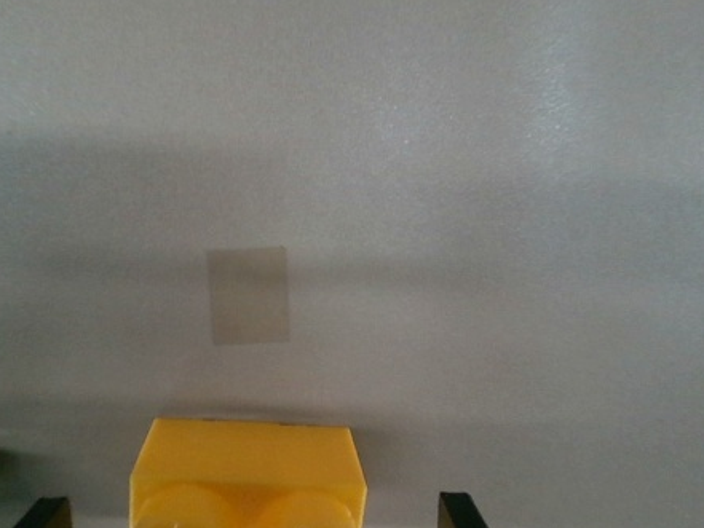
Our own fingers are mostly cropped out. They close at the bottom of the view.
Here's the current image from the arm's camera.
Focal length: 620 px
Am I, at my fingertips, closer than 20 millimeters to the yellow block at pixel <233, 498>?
Yes

